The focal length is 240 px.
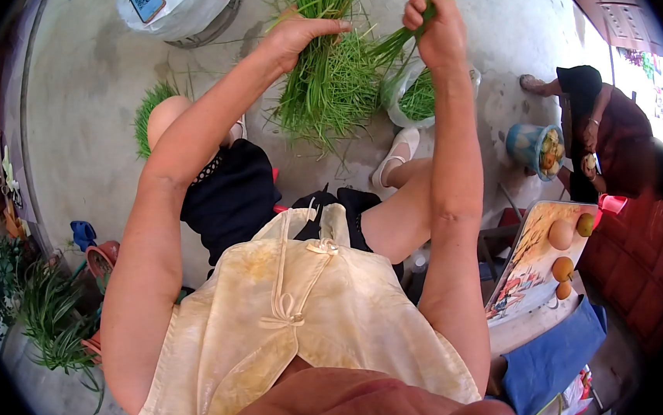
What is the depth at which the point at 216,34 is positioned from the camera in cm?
57.2

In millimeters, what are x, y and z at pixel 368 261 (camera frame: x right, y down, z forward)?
(51, 75, 323)

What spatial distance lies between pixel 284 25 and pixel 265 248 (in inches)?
11.18

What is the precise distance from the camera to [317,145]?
2.547 feet

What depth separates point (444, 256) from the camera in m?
0.285

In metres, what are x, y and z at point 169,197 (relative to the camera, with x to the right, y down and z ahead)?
(-0.203, -0.010, 0.249)

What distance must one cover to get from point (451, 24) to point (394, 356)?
1.195 ft

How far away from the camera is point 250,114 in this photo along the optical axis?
27.70 inches

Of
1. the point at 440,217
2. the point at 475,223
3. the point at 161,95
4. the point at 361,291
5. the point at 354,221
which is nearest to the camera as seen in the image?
the point at 361,291

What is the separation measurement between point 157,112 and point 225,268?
26.3 cm

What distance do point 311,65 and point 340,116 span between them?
1.513 feet

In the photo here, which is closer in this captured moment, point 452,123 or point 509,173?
point 452,123

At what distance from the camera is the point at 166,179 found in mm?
259

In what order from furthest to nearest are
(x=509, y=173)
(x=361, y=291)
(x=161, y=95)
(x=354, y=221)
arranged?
(x=509, y=173), (x=161, y=95), (x=354, y=221), (x=361, y=291)

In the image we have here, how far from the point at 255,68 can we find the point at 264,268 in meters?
0.241

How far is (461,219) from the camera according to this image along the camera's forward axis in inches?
12.44

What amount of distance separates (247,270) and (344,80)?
2.122 feet

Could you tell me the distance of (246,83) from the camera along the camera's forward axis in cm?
24.6

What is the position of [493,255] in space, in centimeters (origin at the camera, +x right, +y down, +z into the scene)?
(81.2, 25.1, 98.1)

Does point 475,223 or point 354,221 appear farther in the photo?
point 354,221

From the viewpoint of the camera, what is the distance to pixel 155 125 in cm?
27.2

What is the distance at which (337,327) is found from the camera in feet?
0.662

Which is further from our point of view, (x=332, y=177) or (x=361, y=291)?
(x=332, y=177)
